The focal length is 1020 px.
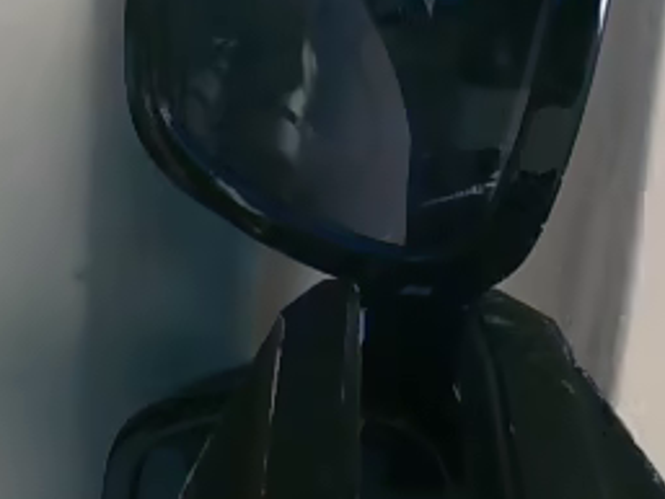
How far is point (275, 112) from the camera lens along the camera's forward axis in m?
0.12

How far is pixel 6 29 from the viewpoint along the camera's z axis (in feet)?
0.54

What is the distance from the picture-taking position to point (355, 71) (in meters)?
0.12

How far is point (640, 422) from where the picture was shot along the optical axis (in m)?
0.27

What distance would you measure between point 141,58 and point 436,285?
42 millimetres

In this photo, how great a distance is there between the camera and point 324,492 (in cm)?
8.8

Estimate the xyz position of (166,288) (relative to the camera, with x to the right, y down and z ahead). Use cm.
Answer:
(-3.1, 0.7, 19.2)

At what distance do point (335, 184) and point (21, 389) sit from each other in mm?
91

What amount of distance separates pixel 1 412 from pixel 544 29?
4.78 inches

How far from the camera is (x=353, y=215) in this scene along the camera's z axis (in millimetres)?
119

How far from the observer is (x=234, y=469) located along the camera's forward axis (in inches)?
3.61

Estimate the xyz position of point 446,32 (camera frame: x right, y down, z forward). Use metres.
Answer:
(0.013, -0.024, 0.112)

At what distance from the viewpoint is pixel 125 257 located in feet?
0.61

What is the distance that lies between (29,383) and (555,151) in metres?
0.11

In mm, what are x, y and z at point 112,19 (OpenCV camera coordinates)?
(-38, -40, 175)

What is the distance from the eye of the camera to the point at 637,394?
26.5cm

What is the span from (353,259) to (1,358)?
8.8 cm
